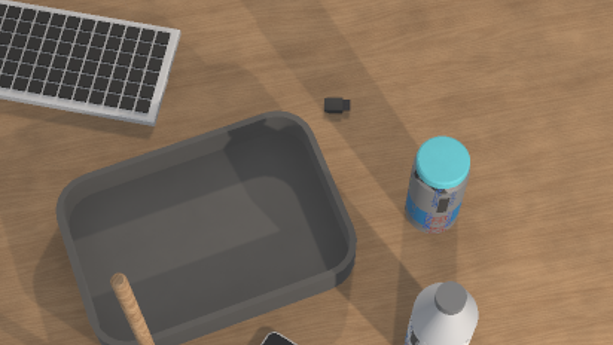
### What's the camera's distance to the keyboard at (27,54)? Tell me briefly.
Roughly 1.45m.

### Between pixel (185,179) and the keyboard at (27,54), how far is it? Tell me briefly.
I get 0.25m.

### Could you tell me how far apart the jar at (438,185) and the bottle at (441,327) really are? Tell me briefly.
roughly 0.16m

